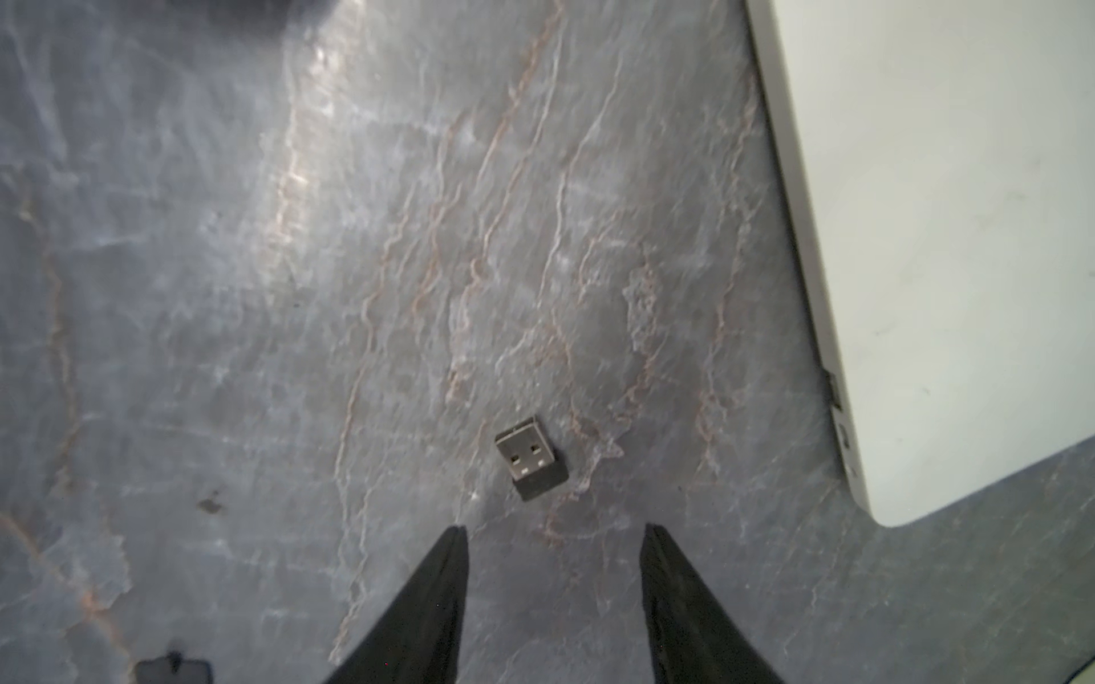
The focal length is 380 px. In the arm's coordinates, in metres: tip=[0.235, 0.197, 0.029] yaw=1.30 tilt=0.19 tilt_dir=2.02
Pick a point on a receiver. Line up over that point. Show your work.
Receiver: at (532, 458)
Going straight down, the gripper lands at: (544, 497)
Offset right in the image ≈ -0.003 m
Offset up in the image ≈ 0.013 m
Image right, in the arm's axes = (cos(yaw), sin(yaw)) = (cos(1.30), sin(1.30)) = (0.267, 0.964)
Image up, in the arm's axes = (-sin(yaw), cos(yaw)) = (-0.964, 0.267)
Move = offset right × image right + offset up × image up = -0.003 × (0.267, 0.964) + 0.013 × (-0.964, 0.267) = (-0.013, 0.001) m
New position = tip + move = (0.235, 0.197) + (-0.013, 0.001) = (0.222, 0.198) m
Length of the move = √((-0.013)² + 0.001²) = 0.013 m
Lined up already (within 0.02 m)? 0.013 < 0.02, so yes
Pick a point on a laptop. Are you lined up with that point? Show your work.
Laptop: at (948, 236)
Going straight down, the gripper lands at: (544, 497)
Offset right in the image ≈ 0.091 m
Offset up in the image ≈ 0.069 m
Image right, in the arm's axes = (cos(yaw), sin(yaw)) = (cos(1.30), sin(1.30)) = (0.267, 0.964)
Image up, in the arm's axes = (-sin(yaw), cos(yaw)) = (-0.964, 0.267)
Move = offset right × image right + offset up × image up = 0.091 × (0.267, 0.964) + 0.069 × (-0.964, 0.267) = (-0.042, 0.106) m
New position = tip + move = (0.235, 0.197) + (-0.042, 0.106) = (0.193, 0.303) m
Length of the move = √((-0.042)² + 0.106²) = 0.114 m
Lined up (within 0.02 m)? 0.114 ≥ 0.02, so no
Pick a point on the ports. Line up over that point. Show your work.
Ports: at (835, 389)
Going straight down, the gripper lands at: (544, 497)
Offset right in the image ≈ 0.080 m
Offset up in the image ≈ 0.030 m
Image right, in the arm's axes = (cos(yaw), sin(yaw)) = (cos(1.30), sin(1.30)) = (0.267, 0.964)
Image up, in the arm's axes = (-sin(yaw), cos(yaw)) = (-0.964, 0.267)
Move = offset right × image right + offset up × image up = 0.080 × (0.267, 0.964) + 0.030 × (-0.964, 0.267) = (-0.008, 0.085) m
New position = tip + move = (0.235, 0.197) + (-0.008, 0.085) = (0.227, 0.282) m
Length of the move = √((-0.008)² + 0.085²) = 0.085 m
Lined up already (within 0.02 m)? 0.085 ≥ 0.02, so no
